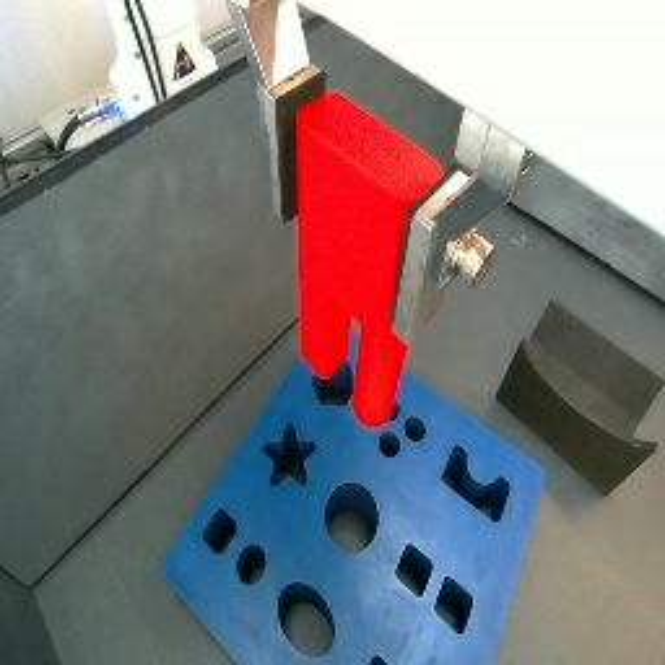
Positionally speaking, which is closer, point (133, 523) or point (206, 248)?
point (133, 523)

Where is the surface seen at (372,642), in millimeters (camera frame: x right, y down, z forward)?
(34, 163, 285)

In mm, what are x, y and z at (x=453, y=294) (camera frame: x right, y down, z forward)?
(159, -38, 502)

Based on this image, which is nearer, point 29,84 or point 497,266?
point 497,266

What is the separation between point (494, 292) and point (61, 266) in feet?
1.537

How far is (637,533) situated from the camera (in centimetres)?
36.6

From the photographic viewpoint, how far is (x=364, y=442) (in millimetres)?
358

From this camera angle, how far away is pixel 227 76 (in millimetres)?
438

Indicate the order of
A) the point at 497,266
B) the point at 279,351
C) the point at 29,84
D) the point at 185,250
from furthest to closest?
1. the point at 29,84
2. the point at 497,266
3. the point at 279,351
4. the point at 185,250

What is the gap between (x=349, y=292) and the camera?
15.0 centimetres

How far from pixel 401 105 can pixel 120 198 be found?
374mm

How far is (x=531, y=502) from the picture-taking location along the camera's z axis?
1.084 ft

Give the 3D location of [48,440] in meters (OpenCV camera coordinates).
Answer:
(-0.241, 0.069, 0.351)

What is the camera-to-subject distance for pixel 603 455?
14.26 inches

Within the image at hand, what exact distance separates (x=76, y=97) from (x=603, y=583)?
100.4 cm

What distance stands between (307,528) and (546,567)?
21.4cm

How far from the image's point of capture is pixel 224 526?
34.8 centimetres

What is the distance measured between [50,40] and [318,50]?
0.576 m

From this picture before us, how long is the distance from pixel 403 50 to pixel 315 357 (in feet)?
0.405

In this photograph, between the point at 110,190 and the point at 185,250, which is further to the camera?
the point at 185,250

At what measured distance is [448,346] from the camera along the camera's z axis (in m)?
0.466

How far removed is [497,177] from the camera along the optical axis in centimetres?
9.6

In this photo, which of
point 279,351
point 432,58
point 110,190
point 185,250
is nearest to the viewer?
point 432,58
